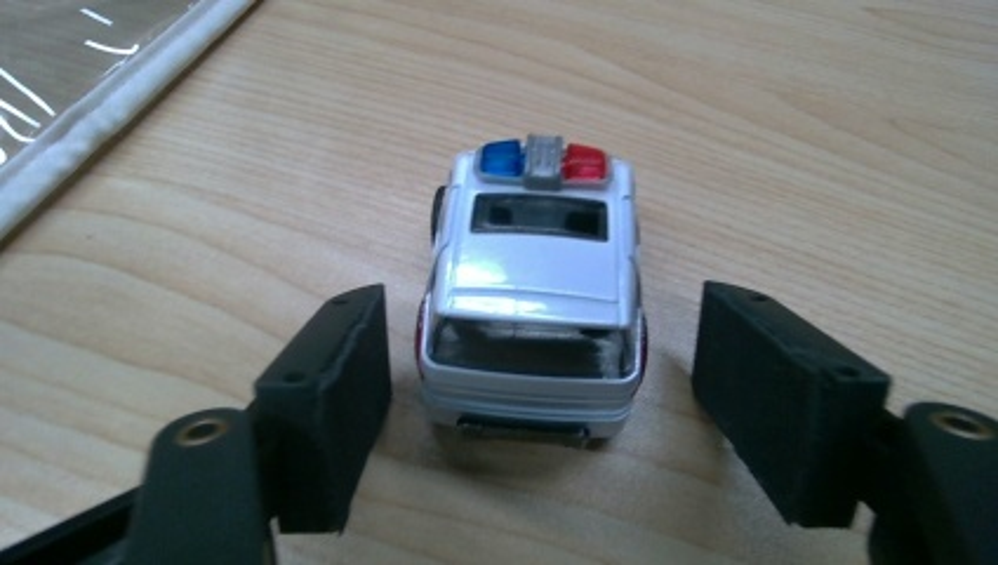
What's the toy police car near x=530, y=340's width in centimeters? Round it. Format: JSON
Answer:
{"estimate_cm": 3}
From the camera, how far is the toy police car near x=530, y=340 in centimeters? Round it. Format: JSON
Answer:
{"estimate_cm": 8}
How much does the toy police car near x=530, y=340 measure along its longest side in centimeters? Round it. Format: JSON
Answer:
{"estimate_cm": 5}
